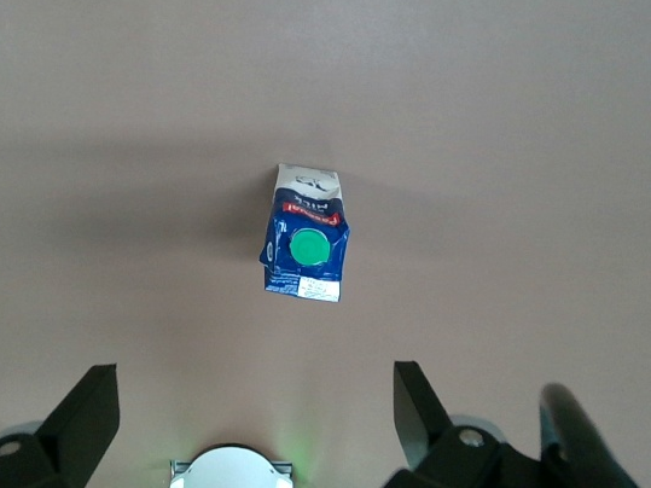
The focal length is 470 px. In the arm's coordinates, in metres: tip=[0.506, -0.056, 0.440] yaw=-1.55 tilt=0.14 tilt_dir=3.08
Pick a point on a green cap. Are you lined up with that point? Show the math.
Green cap: pixel (309, 247)
Going straight down, the gripper lands at: (278, 160)
Gap right in the image ≈ 0.030 m
Gap up in the image ≈ -0.043 m
Image right, in the arm's axes = (cos(yaw), sin(yaw)) = (cos(-1.55), sin(-1.55)) = (0.021, -1.000)
Image up, in the arm's axes = (-sin(yaw), cos(yaw)) = (1.000, 0.021)
Move = gap right × image right + gap up × image up = 0.030 × (0.021, -1.000) + (-0.043) × (1.000, 0.021) = (-0.042, -0.031) m
Goal = tip + move = (0.506, -0.056) + (-0.042, -0.031) = (0.464, -0.087) m
Length of the move = √((-0.042)² + (-0.031)²) = 0.052 m
Lined up (within 0.02 m)? 0.052 ≥ 0.02, so no
